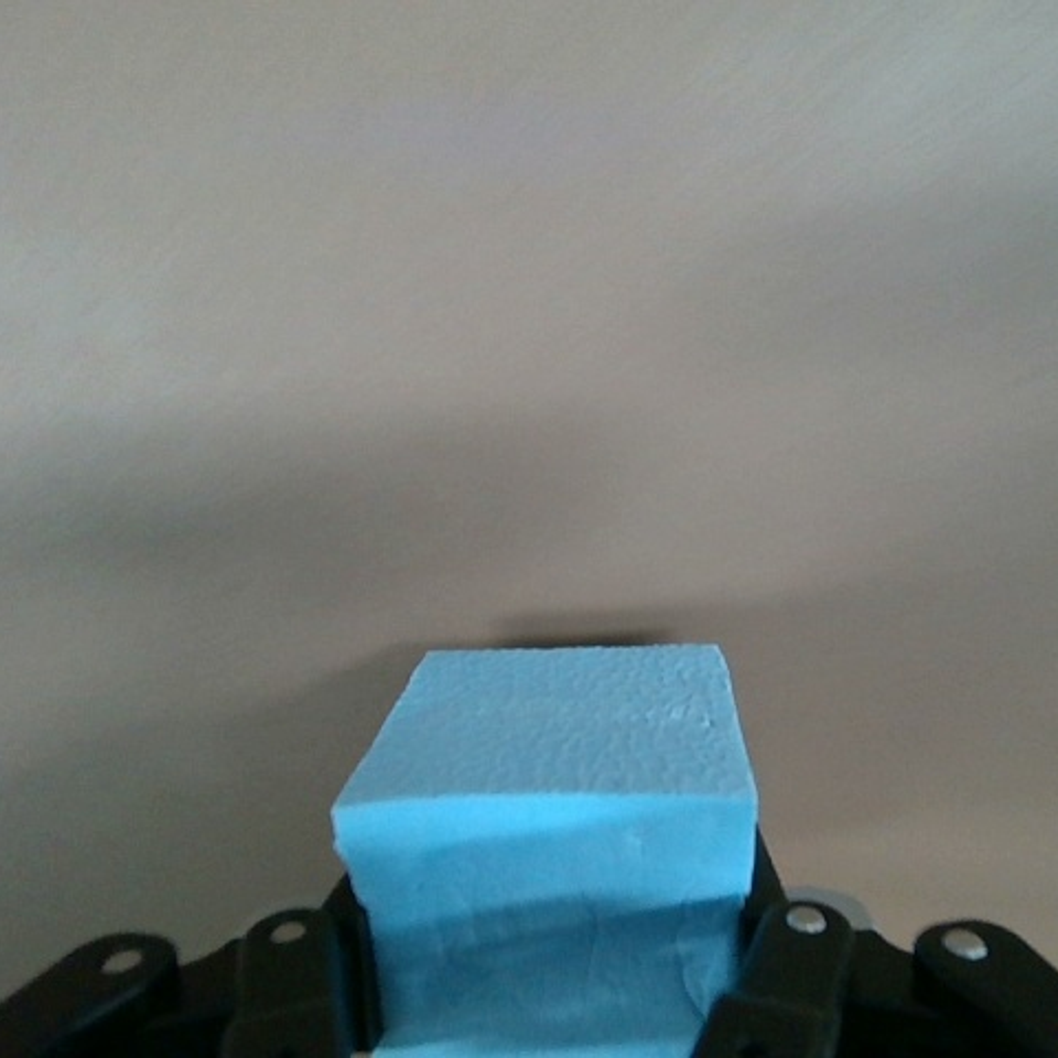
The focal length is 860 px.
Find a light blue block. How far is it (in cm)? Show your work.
Pixel: (545, 816)
Endpoints: (340, 851), (752, 851)
Apparent size = 752 - 340 = 412 px
Physical size ≈ 5.8 cm
Distance = focal length · physical size / apparent size = 860 · 5.8 / 412 = 12.1 cm
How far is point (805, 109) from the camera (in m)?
0.17
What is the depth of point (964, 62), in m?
0.16
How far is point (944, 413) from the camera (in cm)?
18.3
